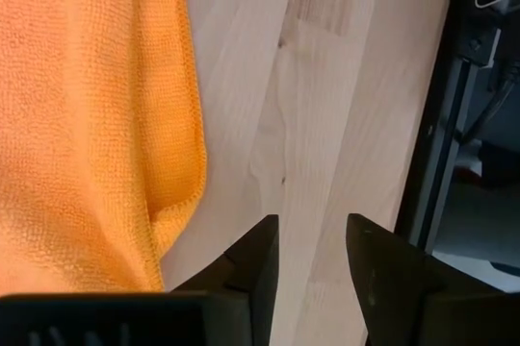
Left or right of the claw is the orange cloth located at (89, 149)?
left
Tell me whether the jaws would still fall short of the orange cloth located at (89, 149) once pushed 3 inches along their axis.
no
